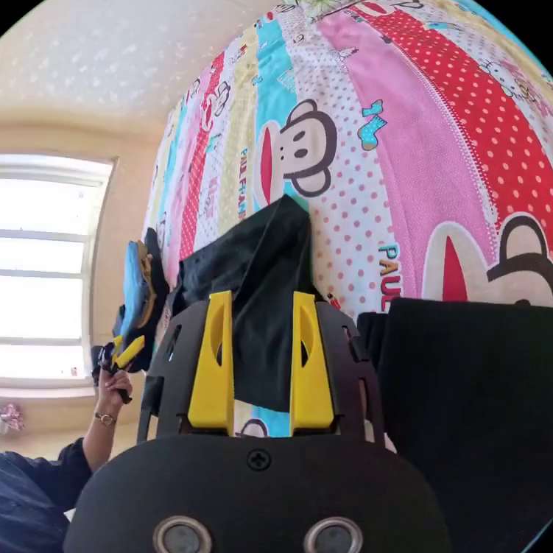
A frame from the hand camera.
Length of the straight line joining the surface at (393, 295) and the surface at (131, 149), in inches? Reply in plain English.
About 95.5 inches, straight-line.
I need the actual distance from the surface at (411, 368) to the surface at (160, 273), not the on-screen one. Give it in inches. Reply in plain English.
They're about 37.8 inches apart.
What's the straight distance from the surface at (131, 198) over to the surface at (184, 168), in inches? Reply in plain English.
Best guess: 48.1 inches.
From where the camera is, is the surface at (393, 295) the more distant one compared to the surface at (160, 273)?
No
